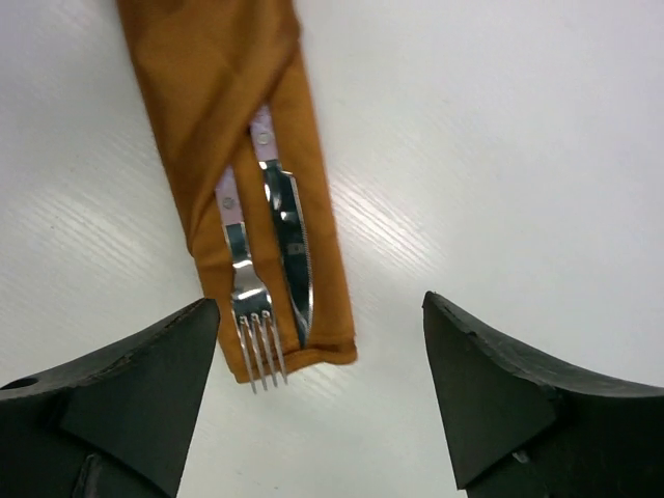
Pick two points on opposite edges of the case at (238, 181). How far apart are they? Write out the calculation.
Physical span ~ 8.7 cm
Edges: (174, 198), (322, 161)
Span in the image = sqrt((322 - 174)**2 + (198 - 161)**2) = 153 px
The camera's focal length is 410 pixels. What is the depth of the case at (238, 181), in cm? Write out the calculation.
Distance from the camera = focal length * physical span / span in the image = 410 * 8.7 / 153 = 23.3 cm
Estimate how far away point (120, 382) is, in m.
0.081
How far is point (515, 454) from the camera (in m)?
0.074
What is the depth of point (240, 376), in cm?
25.5
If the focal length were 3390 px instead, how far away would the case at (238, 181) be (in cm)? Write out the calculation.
Distance from the camera = focal length * physical span / span in the image = 3390 * 8.7 / 153 = 192.8 cm
